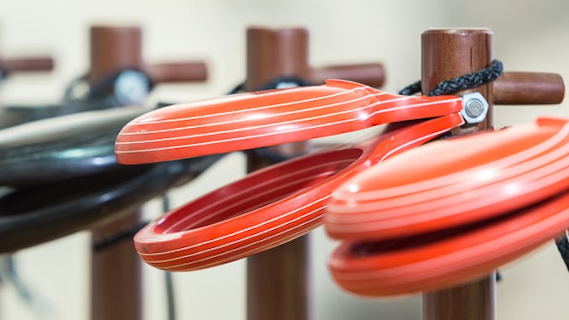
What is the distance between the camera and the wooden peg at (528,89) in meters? 0.480 m
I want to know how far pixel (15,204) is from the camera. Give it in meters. 0.553 m
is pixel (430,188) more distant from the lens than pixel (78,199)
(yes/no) No
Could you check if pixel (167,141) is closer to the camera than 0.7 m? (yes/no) Yes
